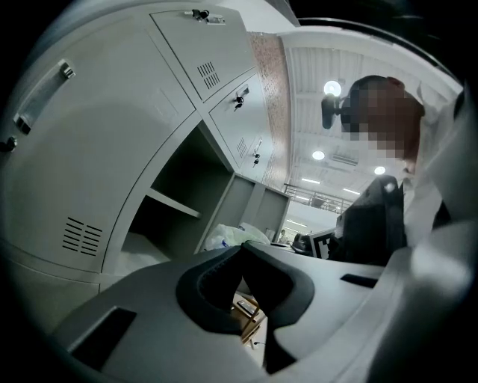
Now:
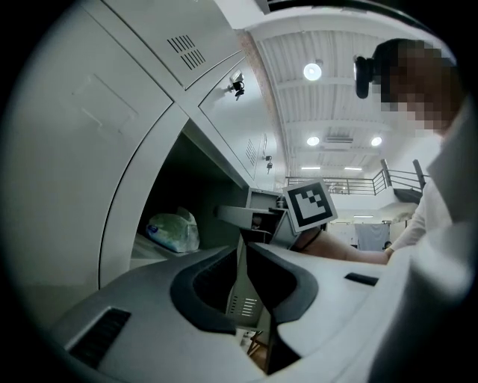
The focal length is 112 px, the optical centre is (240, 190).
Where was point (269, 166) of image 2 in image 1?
[255, 162]
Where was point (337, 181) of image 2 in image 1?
[333, 199]
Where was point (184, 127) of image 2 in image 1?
[198, 124]
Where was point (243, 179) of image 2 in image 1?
[230, 165]
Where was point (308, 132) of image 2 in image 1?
[317, 145]
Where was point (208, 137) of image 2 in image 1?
[211, 132]
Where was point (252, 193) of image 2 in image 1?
[235, 176]
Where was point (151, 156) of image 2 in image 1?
[180, 135]
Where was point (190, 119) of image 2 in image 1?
[202, 120]
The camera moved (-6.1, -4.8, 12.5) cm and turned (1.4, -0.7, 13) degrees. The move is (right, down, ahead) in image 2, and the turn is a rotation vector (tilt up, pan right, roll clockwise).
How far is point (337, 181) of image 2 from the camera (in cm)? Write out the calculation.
Same point in image 1: (333, 199)
Lens distortion: too large to triangulate
Depth by eye ≈ 432.5 cm
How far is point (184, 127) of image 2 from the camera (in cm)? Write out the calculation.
Same point in image 1: (198, 124)
Lens distortion: too large to triangulate
Depth by eye ≈ 14.6 cm
